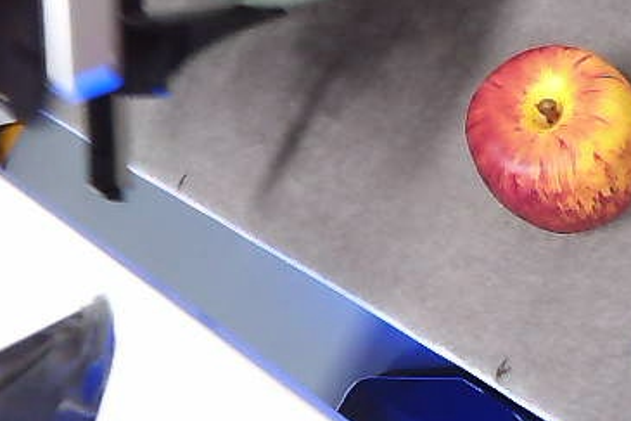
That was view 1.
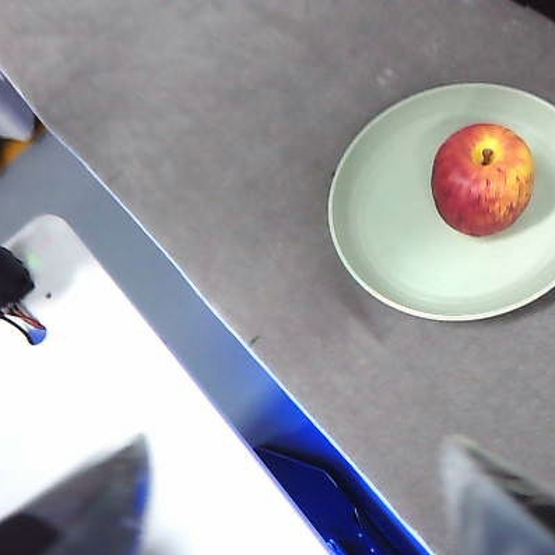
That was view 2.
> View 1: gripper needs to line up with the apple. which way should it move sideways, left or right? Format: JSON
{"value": "right"}
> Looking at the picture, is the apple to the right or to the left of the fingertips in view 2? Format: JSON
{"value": "right"}
